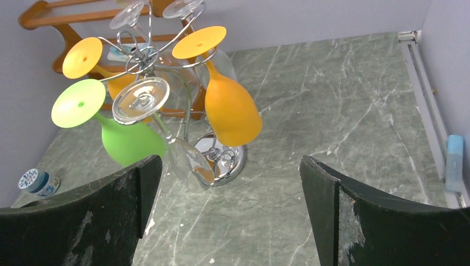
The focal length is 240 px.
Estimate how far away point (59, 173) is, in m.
0.736
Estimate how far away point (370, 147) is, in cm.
51.5
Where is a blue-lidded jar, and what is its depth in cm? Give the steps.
Pixel: (36, 183)
Edge pixels: (35, 194), (43, 171)
Size in the image = sqrt((43 - 35)^2 + (194 - 171)^2) = 24 px
True size ≈ 6.4 cm
Depth = focal length * true size / size in the image = 240 * 6.4 / 24 = 64.0 cm
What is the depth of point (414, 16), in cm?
63.0
